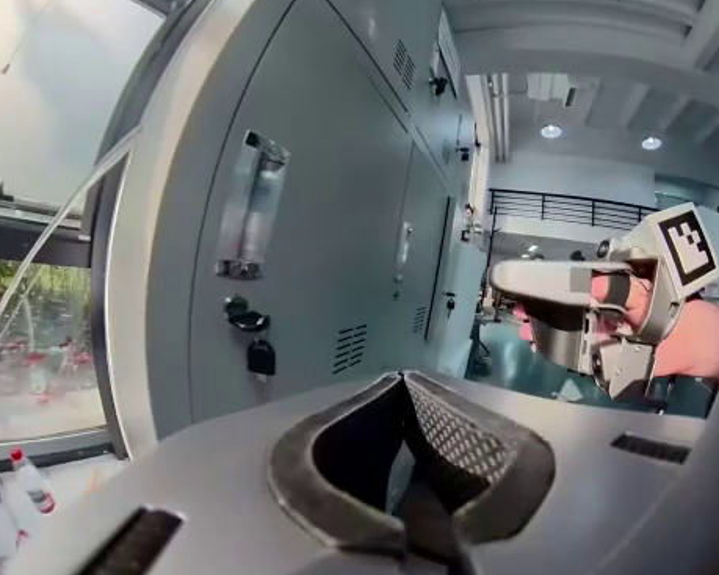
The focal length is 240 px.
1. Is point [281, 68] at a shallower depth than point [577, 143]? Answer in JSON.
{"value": true}
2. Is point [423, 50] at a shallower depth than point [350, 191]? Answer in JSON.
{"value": false}
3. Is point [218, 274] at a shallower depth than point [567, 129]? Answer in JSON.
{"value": true}
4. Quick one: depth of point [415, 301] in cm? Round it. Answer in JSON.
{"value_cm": 52}
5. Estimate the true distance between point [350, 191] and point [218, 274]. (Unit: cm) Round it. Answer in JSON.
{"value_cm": 17}
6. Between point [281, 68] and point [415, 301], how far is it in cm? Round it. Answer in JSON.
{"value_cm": 47}
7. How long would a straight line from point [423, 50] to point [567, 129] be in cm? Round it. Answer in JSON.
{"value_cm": 668}
